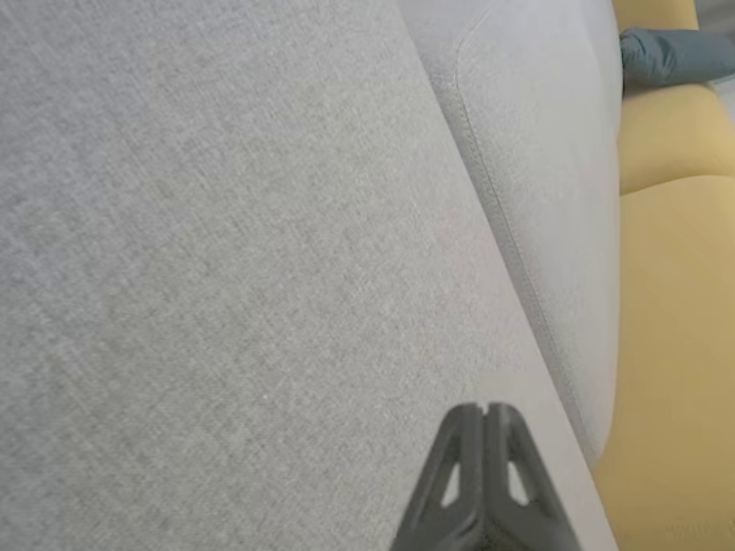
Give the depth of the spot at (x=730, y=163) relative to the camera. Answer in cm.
160.9 centimeters.
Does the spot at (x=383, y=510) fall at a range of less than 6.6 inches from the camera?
No.
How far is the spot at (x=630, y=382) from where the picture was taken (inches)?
37.5 inches.
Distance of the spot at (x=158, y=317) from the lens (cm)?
17.0 centimeters.
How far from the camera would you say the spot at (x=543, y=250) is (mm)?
664 millimeters.
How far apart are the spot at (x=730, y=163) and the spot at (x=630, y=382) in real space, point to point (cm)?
97.8 centimeters.
